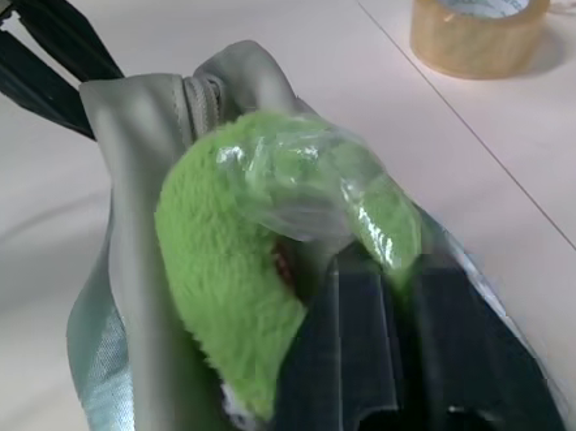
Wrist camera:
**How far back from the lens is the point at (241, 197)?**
Close to 10.0 cm.

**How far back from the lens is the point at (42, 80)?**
Close to 17.1 cm.

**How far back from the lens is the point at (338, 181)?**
Close to 9.3 cm.

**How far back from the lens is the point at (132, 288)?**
Close to 10.2 cm.

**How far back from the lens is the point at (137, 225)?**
Close to 11.1 cm.

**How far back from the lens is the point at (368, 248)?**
Close to 8.5 cm.

